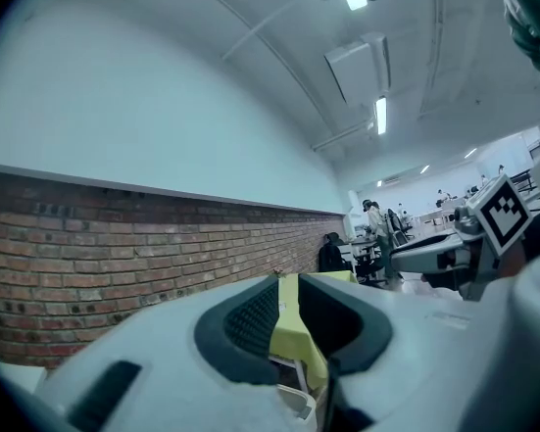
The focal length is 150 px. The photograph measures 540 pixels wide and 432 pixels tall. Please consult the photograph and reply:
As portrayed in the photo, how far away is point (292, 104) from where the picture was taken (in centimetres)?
194.1

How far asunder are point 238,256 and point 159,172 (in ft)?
2.39

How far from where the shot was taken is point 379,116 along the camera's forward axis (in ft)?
6.06

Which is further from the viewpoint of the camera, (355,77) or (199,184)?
(355,77)

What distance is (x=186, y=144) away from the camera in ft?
2.45

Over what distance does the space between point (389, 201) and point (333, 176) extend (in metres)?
2.52

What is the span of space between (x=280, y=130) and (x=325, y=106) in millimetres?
1216

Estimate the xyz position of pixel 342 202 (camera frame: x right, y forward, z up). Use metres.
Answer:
(1.938, 3.668, 0.352)

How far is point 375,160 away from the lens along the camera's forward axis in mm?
3103

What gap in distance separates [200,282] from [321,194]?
7.261 ft

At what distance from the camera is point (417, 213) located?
11.990ft

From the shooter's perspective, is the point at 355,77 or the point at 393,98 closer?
the point at 355,77

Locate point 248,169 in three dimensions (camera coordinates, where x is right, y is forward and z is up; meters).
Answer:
(-0.172, 1.120, 0.359)

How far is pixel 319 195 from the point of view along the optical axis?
228.4 centimetres

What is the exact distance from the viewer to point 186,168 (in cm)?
73.2

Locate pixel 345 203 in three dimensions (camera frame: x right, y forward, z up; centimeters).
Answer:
(205.8, 372.3, 33.1)

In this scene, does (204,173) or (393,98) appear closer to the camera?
(204,173)

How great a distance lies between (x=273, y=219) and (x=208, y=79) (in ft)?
4.68

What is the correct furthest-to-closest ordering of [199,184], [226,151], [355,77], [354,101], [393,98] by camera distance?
[393,98], [354,101], [355,77], [226,151], [199,184]

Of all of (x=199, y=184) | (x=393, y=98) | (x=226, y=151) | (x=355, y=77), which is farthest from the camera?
(x=393, y=98)

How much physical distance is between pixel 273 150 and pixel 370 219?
2.01 metres

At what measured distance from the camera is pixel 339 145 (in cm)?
310.1

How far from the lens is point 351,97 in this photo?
1.45 metres
